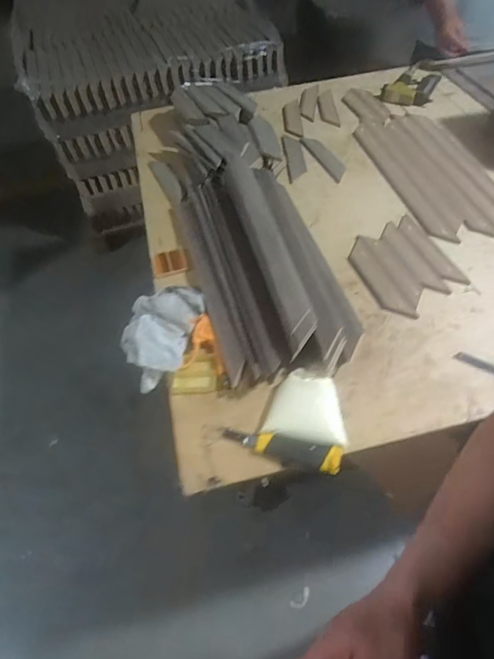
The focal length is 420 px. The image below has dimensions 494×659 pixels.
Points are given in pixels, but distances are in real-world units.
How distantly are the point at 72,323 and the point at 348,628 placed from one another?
6.695ft

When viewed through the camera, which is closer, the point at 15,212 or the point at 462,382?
the point at 462,382

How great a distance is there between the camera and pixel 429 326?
77.8 cm

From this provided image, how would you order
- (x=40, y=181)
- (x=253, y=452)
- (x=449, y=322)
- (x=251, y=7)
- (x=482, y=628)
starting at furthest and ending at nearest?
(x=251, y=7)
(x=40, y=181)
(x=449, y=322)
(x=253, y=452)
(x=482, y=628)

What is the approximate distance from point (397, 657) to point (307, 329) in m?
0.418

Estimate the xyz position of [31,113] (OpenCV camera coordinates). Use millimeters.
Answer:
(-922, -922, 1781)

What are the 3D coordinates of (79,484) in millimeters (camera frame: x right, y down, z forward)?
(-607, 562, 1508)

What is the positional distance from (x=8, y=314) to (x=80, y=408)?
745 millimetres

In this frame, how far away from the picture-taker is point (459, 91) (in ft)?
4.572

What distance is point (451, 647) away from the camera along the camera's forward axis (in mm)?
452

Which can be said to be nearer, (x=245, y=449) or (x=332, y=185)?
(x=245, y=449)

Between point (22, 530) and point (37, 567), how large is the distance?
0.150 m

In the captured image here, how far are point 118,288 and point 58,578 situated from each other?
1291mm

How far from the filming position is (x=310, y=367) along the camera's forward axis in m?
0.674

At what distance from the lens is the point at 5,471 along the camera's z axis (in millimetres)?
1522

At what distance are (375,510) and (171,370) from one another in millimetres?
846

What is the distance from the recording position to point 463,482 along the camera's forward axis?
1.321ft

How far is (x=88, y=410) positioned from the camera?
5.304 ft

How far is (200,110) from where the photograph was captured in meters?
1.201

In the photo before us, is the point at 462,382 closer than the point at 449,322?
Yes

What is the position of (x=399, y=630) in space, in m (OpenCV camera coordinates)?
(0.126, 0.248, 0.344)

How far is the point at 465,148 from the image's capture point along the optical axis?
1155 millimetres

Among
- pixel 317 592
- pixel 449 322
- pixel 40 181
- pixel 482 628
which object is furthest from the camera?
pixel 40 181
